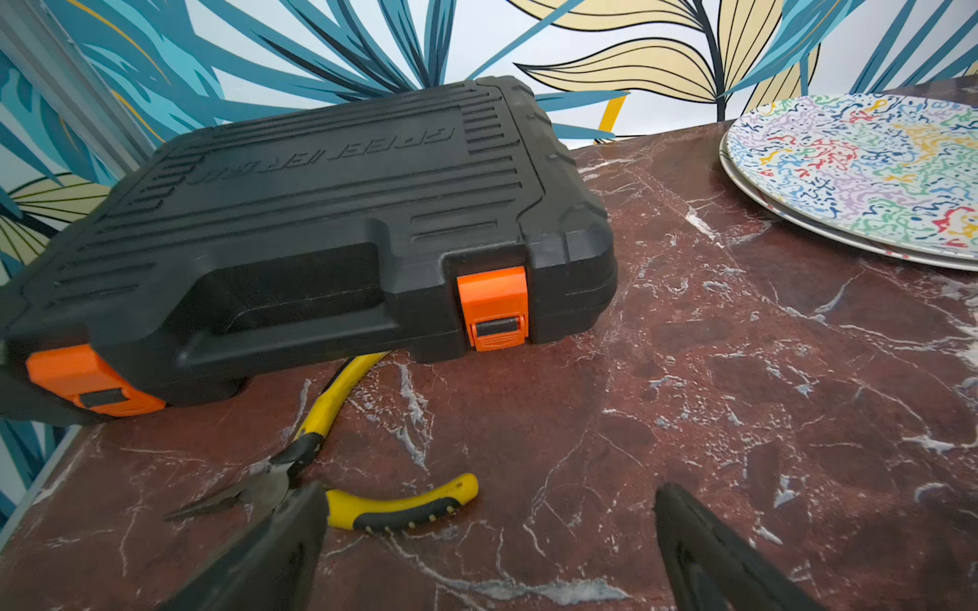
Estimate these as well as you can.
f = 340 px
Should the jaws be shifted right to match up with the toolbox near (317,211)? No
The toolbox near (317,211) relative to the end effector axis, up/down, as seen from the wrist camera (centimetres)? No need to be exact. 4 cm up
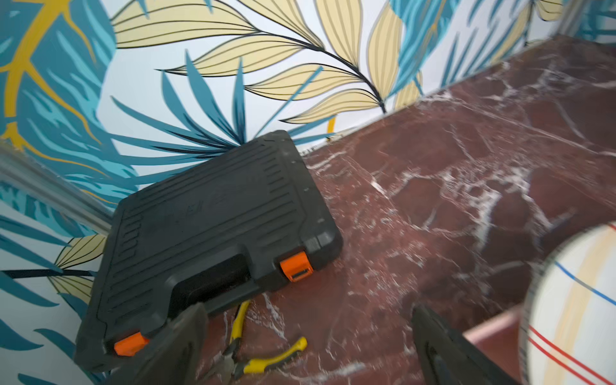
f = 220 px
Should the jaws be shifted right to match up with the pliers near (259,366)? No
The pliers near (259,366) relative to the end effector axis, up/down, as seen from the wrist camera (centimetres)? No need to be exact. 21 cm down
